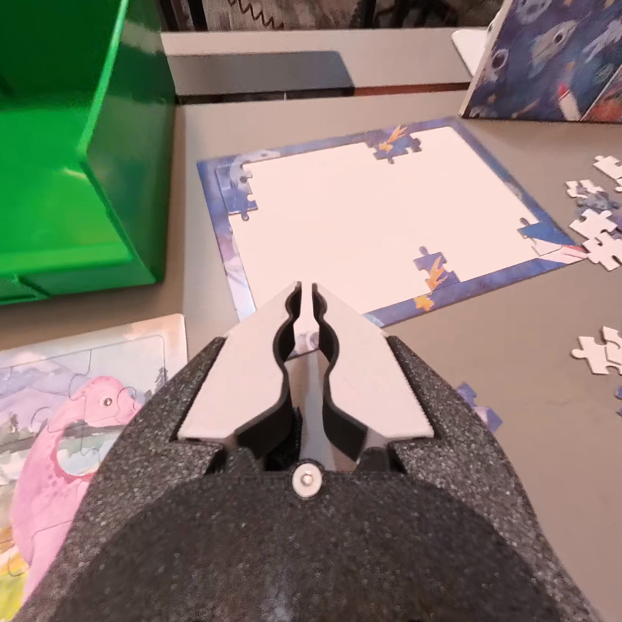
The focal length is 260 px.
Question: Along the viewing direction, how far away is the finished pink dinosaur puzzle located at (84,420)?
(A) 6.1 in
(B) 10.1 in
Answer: A

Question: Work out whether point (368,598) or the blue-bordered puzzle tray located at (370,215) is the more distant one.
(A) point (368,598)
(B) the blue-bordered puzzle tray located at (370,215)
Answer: B

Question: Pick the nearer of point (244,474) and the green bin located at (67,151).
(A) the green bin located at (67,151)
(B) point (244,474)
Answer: B

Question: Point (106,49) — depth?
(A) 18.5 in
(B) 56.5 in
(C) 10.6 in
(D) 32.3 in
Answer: C

